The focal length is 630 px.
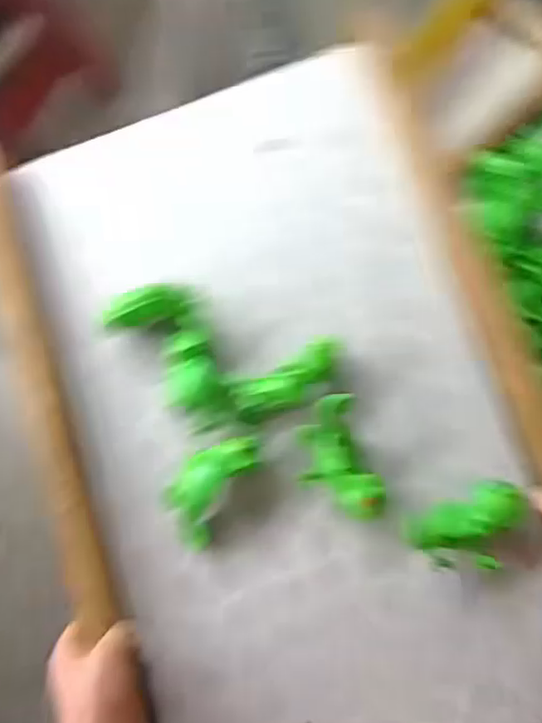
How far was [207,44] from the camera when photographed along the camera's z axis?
72.0 centimetres

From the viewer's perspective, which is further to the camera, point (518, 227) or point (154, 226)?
point (518, 227)

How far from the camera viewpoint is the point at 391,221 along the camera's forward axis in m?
0.585

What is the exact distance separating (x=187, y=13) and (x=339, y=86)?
24.0 centimetres

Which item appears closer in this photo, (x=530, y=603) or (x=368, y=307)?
(x=530, y=603)

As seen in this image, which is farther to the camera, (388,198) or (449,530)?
(388,198)

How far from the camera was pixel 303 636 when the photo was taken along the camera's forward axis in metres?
0.487

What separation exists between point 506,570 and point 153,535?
0.952 ft

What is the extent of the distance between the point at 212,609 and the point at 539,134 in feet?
2.339

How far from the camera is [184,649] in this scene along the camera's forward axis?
1.724 feet

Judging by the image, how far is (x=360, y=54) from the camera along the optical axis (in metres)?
0.572

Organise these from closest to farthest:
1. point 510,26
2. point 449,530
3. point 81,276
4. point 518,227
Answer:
point 449,530
point 81,276
point 518,227
point 510,26

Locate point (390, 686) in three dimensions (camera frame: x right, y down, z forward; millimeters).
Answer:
(95, 258, 483)

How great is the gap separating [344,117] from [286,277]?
0.493ft

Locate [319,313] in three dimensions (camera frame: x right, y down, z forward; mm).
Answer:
(45, -44, 586)

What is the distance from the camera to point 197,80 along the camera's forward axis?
2.400 feet

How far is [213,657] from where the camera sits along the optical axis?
534 millimetres

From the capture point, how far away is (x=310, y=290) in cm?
58.9

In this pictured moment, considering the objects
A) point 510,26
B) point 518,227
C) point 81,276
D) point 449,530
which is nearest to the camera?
point 449,530

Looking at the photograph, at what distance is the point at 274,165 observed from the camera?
1.930 feet

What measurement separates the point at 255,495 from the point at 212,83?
18.96 inches

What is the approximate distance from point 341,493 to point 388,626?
0.116m

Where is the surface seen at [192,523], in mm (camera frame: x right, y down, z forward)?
(-65, 135, 516)
